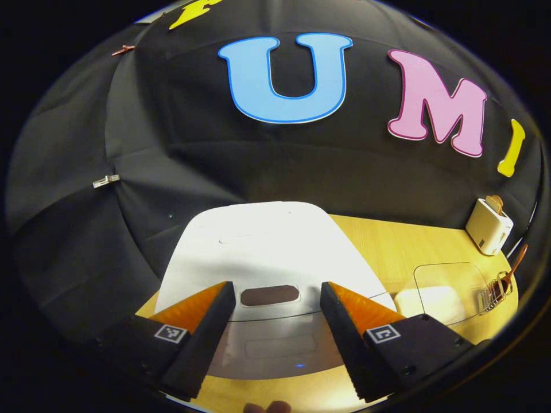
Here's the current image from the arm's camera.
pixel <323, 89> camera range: 13 inches
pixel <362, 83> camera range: 12 inches
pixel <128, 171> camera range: 20 inches
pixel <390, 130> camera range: 14 inches
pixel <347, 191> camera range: 21 inches
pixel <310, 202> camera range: 24 inches
